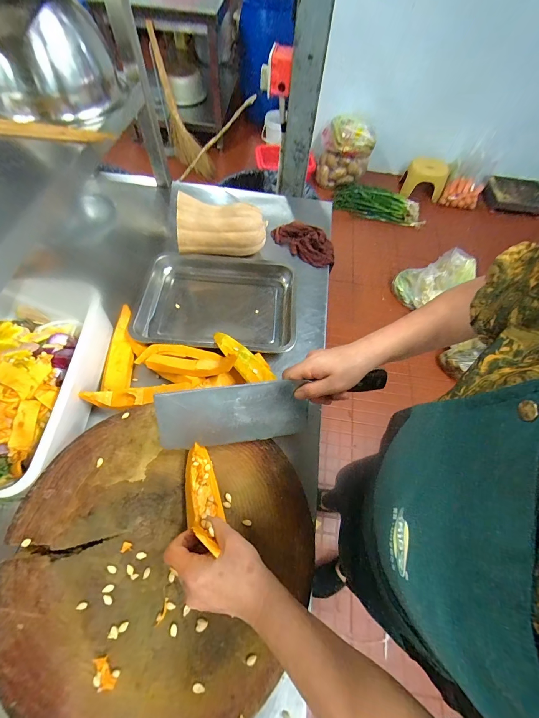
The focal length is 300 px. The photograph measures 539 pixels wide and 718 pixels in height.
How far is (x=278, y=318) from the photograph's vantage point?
710 mm

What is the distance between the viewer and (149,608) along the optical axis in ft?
1.194

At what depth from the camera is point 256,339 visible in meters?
0.679

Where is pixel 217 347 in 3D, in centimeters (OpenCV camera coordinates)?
(-10.7, -2.3, 60.8)

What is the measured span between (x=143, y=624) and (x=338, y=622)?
3.434 ft

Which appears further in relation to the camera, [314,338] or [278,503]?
[314,338]

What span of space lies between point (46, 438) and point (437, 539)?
0.544 metres

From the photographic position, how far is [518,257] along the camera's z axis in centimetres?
33.7

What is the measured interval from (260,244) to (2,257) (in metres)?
0.594

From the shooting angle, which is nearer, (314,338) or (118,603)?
(118,603)

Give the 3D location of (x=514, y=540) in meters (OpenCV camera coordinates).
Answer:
(0.138, 0.103, 0.167)

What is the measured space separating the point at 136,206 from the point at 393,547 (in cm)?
118.7

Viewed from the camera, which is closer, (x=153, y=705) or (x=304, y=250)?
(x=153, y=705)

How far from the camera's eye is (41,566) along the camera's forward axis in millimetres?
376

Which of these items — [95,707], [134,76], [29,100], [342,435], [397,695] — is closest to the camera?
[397,695]

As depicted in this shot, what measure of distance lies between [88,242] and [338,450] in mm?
1241

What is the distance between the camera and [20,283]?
0.614 metres

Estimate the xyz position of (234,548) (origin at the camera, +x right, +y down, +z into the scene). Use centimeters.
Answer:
(-3.8, 20.8, 32.6)

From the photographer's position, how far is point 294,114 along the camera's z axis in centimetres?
84.7

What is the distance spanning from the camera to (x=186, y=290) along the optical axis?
740 mm

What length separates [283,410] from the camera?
0.429 m

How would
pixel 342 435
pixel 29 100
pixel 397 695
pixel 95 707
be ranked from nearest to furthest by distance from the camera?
pixel 397 695 < pixel 95 707 < pixel 29 100 < pixel 342 435

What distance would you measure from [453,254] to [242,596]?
247.9 cm
